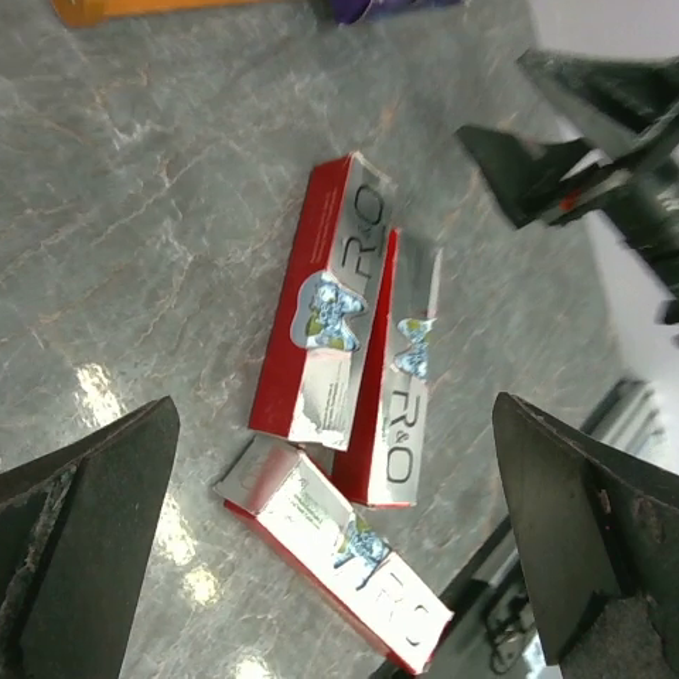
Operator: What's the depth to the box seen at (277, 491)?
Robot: Close to 12.4 inches.
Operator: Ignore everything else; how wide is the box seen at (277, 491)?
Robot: Best guess: 1.9 inches.
